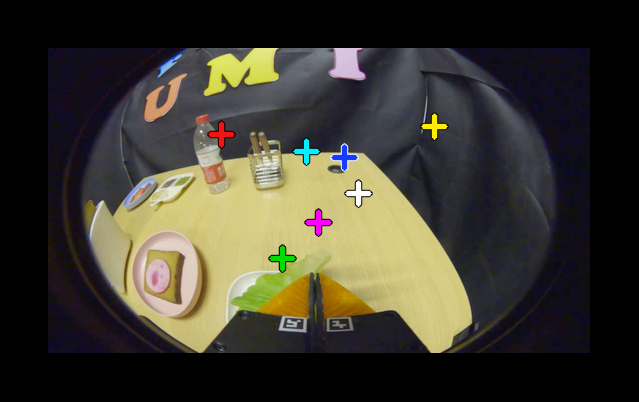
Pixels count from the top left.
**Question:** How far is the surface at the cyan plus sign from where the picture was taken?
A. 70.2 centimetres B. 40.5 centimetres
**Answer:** A

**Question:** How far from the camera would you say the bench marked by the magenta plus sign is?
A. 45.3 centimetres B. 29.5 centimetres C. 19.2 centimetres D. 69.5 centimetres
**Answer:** B

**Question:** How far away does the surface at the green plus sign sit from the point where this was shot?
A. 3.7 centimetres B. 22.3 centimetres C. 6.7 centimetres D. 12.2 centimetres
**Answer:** B

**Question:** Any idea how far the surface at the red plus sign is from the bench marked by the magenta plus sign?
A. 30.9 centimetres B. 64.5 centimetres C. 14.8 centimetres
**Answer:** B

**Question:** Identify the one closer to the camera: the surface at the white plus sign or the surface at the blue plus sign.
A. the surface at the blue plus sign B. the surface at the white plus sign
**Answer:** B

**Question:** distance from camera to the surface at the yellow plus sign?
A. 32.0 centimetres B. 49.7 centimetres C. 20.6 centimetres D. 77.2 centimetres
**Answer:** B

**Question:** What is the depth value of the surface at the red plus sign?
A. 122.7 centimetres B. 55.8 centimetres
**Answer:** B

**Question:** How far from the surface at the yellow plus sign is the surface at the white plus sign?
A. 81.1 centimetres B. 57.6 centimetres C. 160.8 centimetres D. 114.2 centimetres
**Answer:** B

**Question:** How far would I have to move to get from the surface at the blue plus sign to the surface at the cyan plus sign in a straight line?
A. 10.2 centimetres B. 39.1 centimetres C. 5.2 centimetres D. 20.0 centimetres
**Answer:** D

